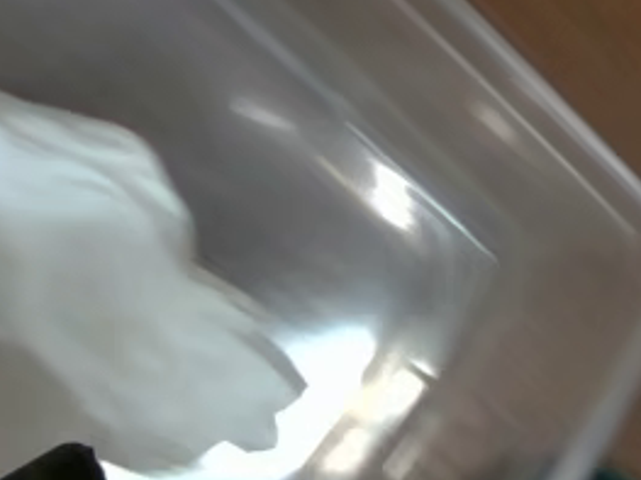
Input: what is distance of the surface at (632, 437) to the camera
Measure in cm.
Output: The surface at (632, 437) sits about 33.3 cm away.
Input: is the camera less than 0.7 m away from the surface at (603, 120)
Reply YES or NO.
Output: YES
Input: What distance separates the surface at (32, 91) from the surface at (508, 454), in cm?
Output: About 22.5 cm apart.
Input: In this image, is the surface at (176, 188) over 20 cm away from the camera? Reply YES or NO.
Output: YES
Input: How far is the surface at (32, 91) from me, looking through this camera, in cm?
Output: The camera is 28.6 cm from the surface at (32, 91).
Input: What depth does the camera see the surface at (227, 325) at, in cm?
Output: It's about 28.4 cm away.
